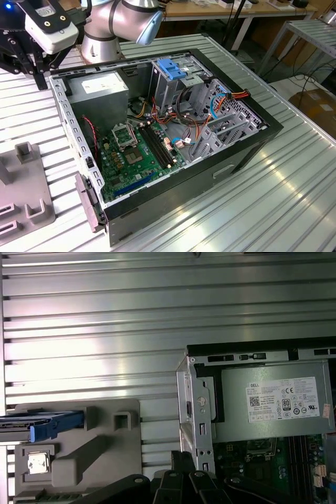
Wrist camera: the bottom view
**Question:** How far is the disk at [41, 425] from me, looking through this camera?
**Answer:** 0.212 meters.

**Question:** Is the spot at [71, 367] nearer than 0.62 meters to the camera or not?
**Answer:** Yes.

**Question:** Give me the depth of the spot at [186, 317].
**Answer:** 0.383 meters.

